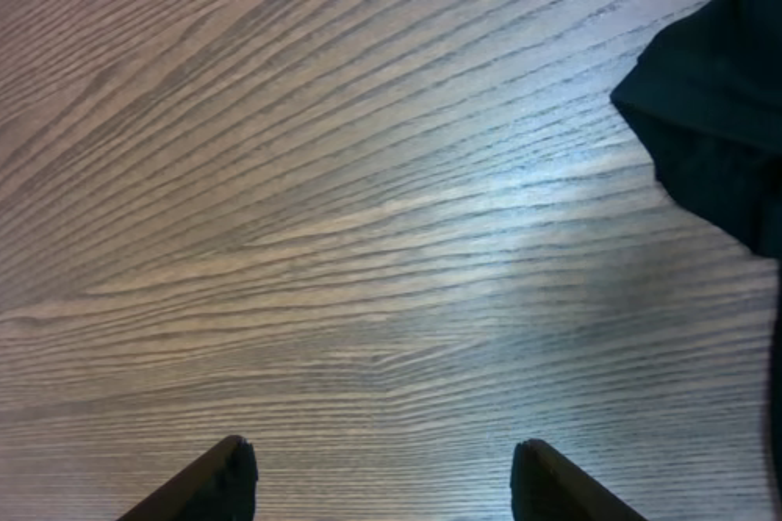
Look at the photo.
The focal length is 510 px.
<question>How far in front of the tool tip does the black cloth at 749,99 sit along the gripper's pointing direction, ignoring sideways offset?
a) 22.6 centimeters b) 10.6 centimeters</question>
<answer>b</answer>
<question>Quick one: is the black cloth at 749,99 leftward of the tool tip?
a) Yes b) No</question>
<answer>b</answer>
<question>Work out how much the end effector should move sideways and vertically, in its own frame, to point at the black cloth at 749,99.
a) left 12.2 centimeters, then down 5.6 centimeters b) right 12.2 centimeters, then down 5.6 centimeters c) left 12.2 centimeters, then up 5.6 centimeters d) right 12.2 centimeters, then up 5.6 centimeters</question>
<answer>d</answer>
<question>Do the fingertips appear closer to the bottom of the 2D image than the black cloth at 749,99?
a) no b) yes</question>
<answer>b</answer>
